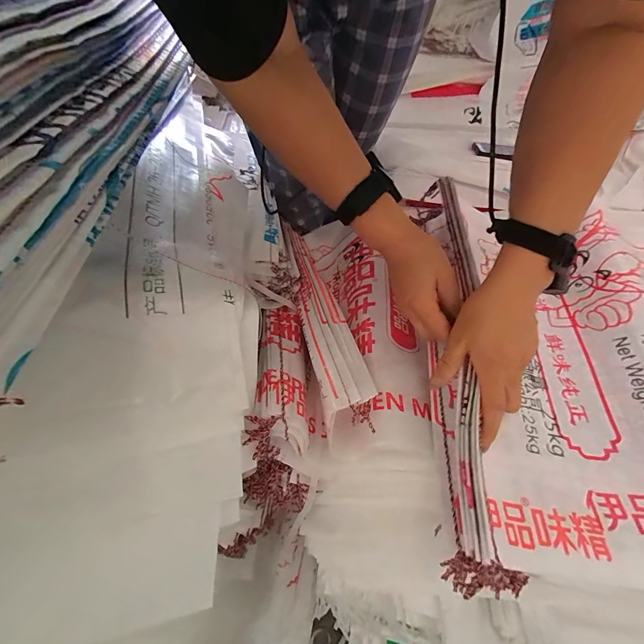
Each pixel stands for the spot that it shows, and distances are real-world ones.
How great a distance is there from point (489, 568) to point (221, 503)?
24.0cm

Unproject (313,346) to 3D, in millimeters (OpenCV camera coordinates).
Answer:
(-11, 31, 399)

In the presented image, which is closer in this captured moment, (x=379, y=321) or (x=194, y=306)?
(x=194, y=306)

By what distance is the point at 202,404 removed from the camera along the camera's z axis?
0.984 feet

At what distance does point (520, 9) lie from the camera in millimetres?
708

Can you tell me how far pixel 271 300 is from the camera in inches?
19.07

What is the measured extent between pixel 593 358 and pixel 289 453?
0.402m

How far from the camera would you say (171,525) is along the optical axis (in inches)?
11.03

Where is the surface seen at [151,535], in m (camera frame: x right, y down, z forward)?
(-0.147, 0.184, 0.271)

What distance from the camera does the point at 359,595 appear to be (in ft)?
1.320

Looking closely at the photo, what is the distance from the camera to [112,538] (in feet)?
0.854

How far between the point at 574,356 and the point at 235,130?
3.548 ft

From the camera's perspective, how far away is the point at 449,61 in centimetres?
80.8

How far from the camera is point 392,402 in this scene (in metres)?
0.376

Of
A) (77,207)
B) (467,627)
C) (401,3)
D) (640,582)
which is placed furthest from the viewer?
(401,3)

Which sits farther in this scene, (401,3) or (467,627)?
(401,3)

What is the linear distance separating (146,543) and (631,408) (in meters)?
0.505

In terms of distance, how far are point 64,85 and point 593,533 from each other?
0.584 metres

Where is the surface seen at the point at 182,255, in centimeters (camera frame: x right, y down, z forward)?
(-16.2, -7.8, 36.4)

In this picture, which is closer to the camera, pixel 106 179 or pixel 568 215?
pixel 106 179

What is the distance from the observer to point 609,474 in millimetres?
322

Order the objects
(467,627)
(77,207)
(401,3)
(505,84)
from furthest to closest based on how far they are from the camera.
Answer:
1. (505,84)
2. (401,3)
3. (467,627)
4. (77,207)

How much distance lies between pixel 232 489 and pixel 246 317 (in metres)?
0.174
